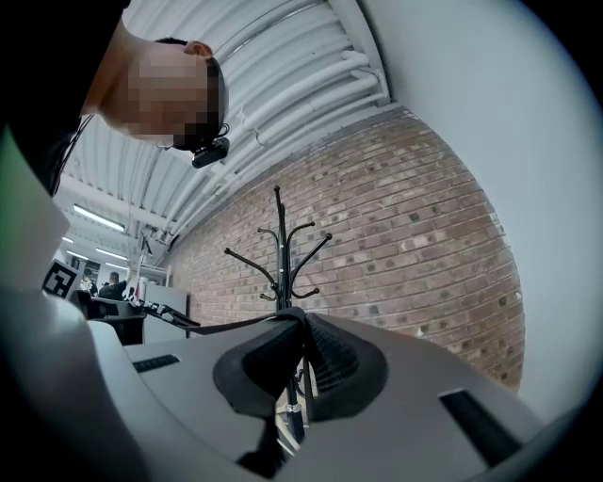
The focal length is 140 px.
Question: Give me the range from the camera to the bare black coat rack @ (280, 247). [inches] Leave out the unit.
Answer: 20.6

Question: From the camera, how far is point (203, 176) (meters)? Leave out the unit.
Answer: 1.197

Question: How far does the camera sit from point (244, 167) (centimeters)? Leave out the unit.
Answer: 123.5

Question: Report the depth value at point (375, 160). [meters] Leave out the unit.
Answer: 0.735

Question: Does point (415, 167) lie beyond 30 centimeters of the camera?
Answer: Yep.

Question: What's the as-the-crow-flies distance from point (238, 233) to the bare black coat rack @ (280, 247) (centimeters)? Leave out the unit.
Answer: 83.1

